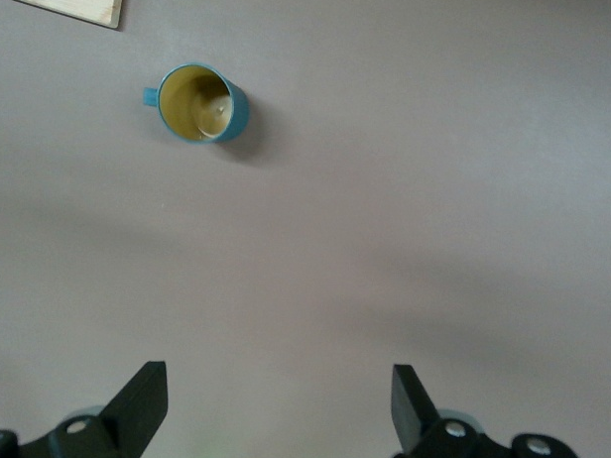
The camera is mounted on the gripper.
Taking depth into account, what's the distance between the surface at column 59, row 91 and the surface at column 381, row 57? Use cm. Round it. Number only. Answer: 41
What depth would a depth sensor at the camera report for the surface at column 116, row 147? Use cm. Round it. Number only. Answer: 51
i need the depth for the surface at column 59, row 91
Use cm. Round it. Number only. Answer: 50
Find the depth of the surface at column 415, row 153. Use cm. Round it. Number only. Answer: 48
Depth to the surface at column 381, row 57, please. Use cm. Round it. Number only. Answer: 46
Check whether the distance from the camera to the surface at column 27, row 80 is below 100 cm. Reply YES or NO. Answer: YES
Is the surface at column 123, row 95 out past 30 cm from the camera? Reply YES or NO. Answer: YES
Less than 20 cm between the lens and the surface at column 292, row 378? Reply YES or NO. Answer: NO
